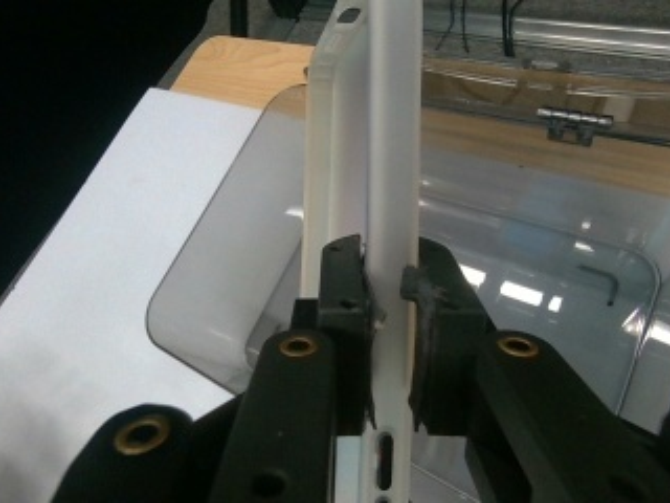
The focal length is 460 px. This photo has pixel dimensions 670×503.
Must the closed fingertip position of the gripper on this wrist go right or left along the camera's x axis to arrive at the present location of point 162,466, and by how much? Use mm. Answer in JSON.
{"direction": "left", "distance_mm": 29}

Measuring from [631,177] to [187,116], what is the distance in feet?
1.261

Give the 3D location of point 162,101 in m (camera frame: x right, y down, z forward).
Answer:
(-0.182, -0.158, 0.478)

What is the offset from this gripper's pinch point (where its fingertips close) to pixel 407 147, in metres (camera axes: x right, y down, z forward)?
(0.005, -0.026, -0.026)

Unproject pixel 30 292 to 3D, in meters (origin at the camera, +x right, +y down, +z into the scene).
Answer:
(-0.291, 0.039, 0.433)

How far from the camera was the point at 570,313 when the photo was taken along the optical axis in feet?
0.853

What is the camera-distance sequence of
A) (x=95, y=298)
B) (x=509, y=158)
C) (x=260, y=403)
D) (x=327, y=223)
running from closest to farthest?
(x=260, y=403) < (x=327, y=223) < (x=509, y=158) < (x=95, y=298)

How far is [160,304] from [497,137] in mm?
249

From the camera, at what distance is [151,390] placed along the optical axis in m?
0.340

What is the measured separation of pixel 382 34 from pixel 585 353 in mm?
231

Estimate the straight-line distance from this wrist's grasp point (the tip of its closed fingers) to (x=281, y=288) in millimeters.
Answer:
229

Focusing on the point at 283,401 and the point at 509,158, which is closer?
the point at 283,401

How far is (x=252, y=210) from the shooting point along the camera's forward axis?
286mm

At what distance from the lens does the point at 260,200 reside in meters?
0.290

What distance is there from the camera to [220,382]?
0.217 meters

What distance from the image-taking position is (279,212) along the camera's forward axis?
12.27 inches

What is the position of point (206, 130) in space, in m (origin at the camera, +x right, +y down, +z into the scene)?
(-0.123, -0.115, 0.435)

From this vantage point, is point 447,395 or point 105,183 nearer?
point 447,395

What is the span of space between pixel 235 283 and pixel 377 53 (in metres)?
0.230

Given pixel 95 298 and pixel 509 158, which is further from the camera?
pixel 95 298

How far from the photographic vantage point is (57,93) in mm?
905

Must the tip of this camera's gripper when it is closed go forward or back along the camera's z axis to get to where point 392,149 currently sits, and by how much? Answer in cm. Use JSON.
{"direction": "back", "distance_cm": 2.6}

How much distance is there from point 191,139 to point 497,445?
42.5 centimetres

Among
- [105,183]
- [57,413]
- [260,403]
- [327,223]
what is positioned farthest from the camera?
[105,183]

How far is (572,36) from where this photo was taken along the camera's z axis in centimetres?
108.1

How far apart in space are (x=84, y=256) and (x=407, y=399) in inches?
16.50

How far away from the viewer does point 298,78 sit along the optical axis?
44.2 centimetres
